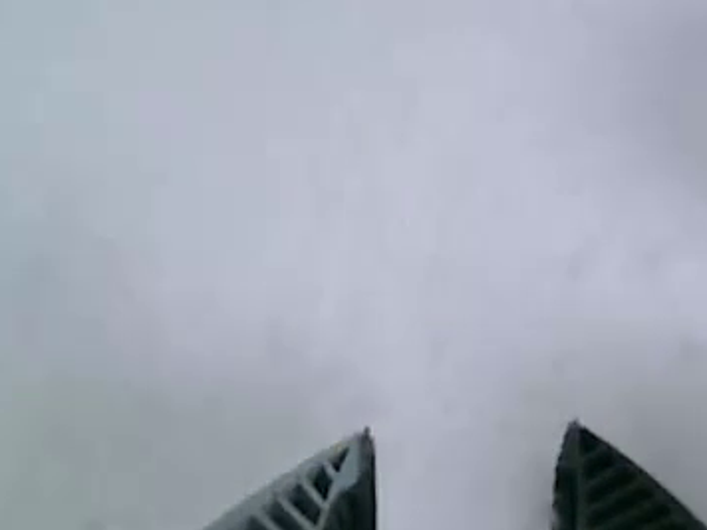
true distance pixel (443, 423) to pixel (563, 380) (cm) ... 3.2
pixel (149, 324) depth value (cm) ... 25.1
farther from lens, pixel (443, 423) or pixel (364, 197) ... pixel (364, 197)
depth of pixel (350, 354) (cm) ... 23.7
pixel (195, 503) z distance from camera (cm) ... 22.3
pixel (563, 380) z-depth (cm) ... 22.5
